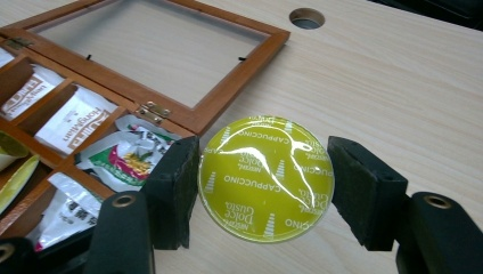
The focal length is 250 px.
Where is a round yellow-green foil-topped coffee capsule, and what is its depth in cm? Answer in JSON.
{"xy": [265, 175], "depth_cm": 8.2}
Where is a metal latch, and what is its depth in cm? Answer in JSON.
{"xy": [149, 111], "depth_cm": 19.8}
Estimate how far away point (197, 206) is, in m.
0.209
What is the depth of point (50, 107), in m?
0.205
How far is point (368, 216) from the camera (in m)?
0.070
